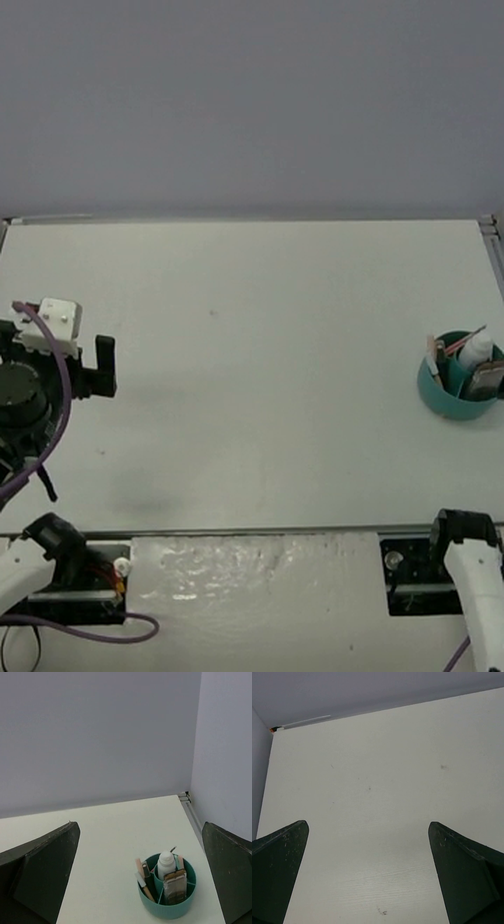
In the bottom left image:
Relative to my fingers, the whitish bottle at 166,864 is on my right.
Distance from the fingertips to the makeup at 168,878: 334 millimeters.
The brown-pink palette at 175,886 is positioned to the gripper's right.
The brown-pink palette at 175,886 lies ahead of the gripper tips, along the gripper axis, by 66 millimeters.
